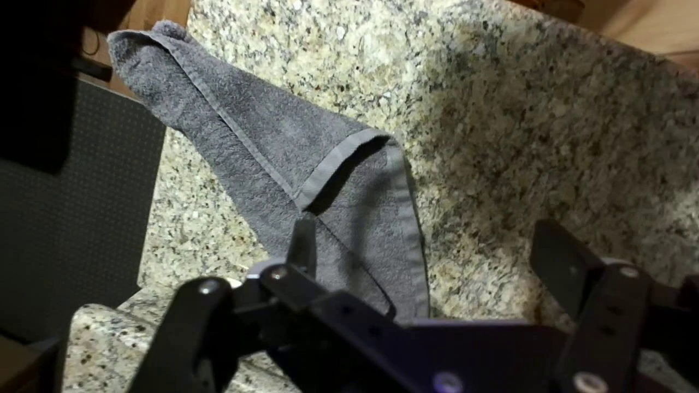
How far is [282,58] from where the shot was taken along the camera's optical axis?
0.45 metres

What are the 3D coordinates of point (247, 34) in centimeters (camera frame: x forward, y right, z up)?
(45.1, -11.8, 18.4)

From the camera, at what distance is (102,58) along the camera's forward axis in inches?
54.57

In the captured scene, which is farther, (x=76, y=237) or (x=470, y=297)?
(x=76, y=237)

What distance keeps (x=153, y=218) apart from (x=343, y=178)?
0.28 m

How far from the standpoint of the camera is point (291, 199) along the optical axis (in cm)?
45.6

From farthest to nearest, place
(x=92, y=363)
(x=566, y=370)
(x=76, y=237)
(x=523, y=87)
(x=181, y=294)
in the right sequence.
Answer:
1. (x=76, y=237)
2. (x=92, y=363)
3. (x=523, y=87)
4. (x=181, y=294)
5. (x=566, y=370)

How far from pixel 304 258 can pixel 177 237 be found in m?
0.47

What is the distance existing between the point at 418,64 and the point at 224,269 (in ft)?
1.18

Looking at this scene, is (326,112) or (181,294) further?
(326,112)

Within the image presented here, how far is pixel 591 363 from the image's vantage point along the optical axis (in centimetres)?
7.3

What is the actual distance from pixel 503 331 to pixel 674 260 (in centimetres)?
47.4

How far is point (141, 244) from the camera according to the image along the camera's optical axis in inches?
62.03

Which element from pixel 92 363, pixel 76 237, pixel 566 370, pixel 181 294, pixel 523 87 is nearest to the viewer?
pixel 566 370

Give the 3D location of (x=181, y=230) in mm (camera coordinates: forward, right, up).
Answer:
(535, -228, -44)

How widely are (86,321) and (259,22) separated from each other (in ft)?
1.28

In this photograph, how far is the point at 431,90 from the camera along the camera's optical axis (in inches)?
17.15

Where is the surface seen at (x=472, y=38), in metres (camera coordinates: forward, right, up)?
(0.415, 0.125, 0.165)

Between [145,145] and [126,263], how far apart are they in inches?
20.20

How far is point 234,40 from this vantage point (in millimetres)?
456

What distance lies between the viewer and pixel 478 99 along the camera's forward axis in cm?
43.1

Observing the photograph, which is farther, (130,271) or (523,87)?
(130,271)

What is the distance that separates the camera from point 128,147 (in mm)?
1463
